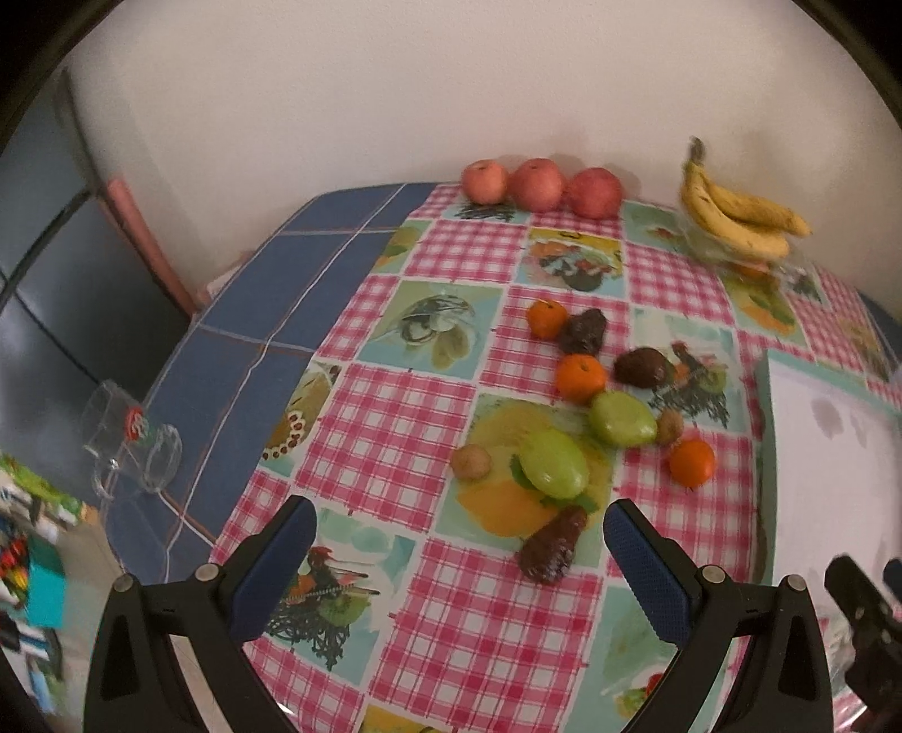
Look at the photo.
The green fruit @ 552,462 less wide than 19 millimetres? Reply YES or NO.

NO

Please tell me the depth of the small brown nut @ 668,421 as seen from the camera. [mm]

219

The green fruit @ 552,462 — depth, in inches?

8.2

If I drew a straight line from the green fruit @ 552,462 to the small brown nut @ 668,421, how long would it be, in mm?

98

